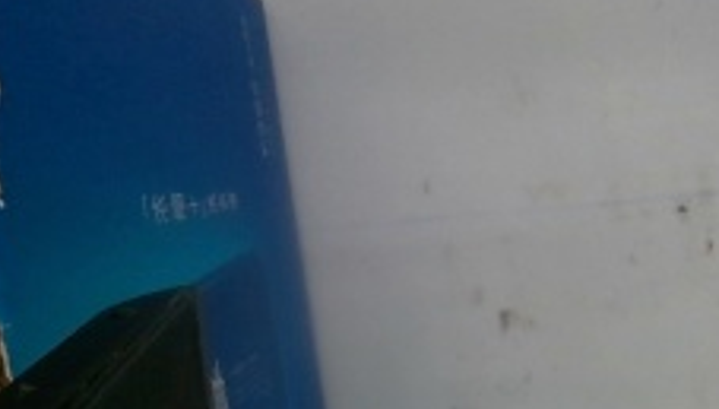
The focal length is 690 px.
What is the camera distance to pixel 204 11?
211 mm

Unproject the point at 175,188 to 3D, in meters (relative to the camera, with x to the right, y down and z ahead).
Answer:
(-0.044, -0.003, 0.176)

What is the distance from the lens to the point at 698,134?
0.238m

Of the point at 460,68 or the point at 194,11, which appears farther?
the point at 460,68

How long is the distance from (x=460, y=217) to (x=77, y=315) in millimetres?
156

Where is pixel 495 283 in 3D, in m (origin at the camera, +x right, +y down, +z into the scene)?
(0.052, 0.030, 0.256)

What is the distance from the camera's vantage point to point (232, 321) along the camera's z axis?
0.649 feet

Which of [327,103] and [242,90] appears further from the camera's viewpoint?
[327,103]

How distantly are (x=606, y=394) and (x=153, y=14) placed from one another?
200mm

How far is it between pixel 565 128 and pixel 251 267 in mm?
122

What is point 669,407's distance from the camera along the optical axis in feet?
0.806

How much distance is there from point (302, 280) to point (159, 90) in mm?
110

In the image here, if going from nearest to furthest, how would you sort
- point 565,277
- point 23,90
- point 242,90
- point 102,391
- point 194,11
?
point 102,391 < point 23,90 < point 194,11 < point 242,90 < point 565,277

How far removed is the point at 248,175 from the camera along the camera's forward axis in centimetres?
22.5

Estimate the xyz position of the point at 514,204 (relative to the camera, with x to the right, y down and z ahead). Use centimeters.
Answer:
(5.8, 0.0, 25.3)

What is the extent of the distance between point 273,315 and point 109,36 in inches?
4.17

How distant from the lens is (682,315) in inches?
9.56

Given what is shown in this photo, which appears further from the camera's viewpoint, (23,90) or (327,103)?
(327,103)

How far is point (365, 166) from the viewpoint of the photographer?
0.263 meters

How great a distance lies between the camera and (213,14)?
217mm

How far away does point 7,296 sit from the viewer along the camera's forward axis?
0.374ft

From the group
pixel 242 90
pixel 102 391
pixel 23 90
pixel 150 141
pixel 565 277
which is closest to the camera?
pixel 102 391

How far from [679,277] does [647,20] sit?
9.3 centimetres
